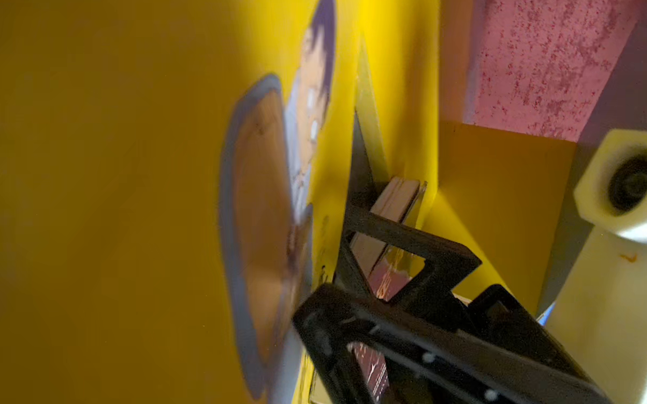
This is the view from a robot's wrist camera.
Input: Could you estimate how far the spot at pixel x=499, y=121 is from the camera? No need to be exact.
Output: 0.69m
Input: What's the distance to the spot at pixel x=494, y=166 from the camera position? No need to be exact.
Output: 0.43m
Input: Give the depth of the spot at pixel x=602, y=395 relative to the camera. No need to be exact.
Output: 0.10m
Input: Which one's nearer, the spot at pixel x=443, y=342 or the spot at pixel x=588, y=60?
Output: The spot at pixel x=443, y=342
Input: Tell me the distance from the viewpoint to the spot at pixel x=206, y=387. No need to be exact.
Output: 0.08m
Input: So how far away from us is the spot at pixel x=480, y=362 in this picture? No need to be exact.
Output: 0.09m
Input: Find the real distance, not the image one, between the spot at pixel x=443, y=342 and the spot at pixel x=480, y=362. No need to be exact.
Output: 0.01m
